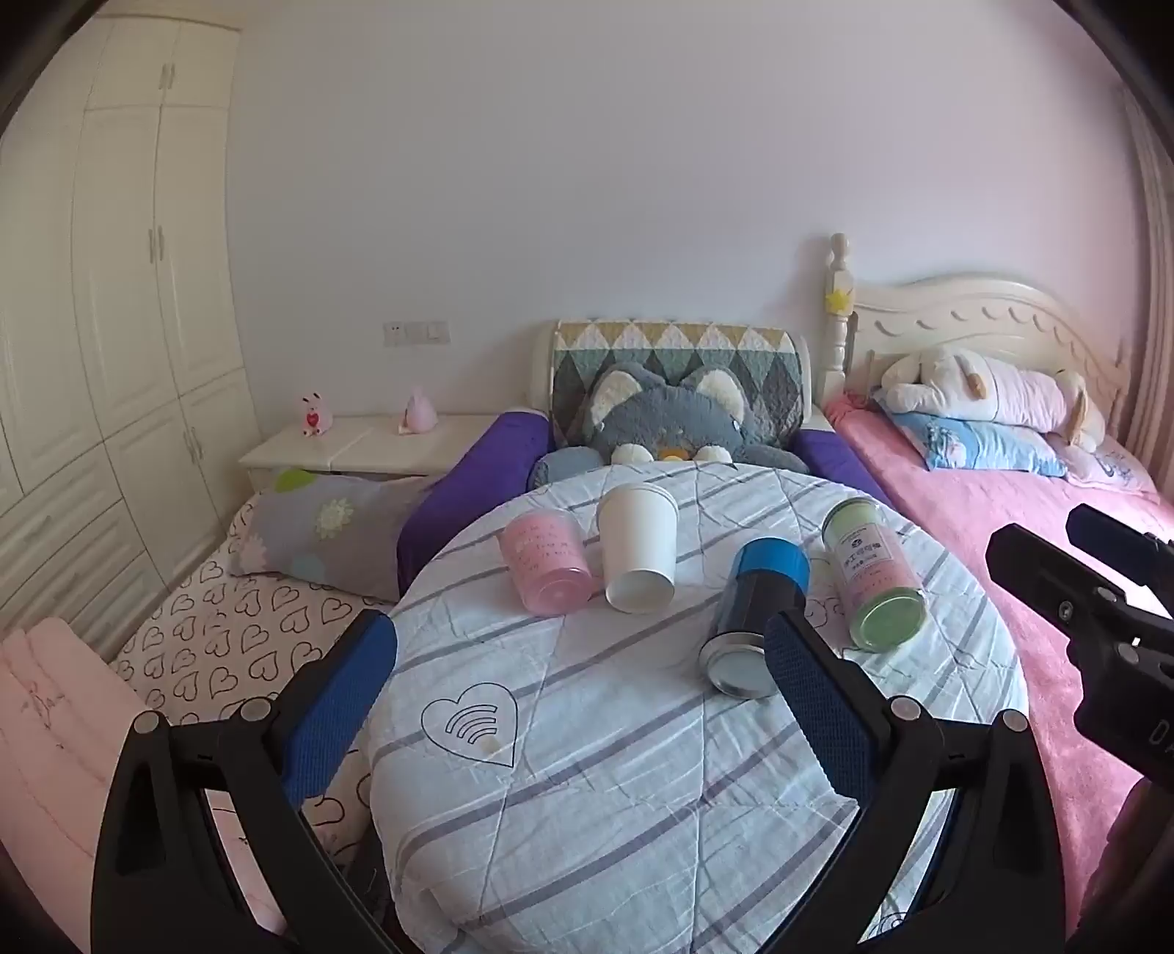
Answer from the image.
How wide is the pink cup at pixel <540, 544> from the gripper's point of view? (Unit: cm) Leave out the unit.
5.8
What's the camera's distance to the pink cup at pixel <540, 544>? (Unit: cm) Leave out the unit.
34.0
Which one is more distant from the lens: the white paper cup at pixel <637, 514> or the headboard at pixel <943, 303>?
headboard
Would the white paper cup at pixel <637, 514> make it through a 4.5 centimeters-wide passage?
No
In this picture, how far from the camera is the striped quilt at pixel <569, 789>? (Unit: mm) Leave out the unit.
212
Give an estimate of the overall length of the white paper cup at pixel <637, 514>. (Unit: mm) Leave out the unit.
109
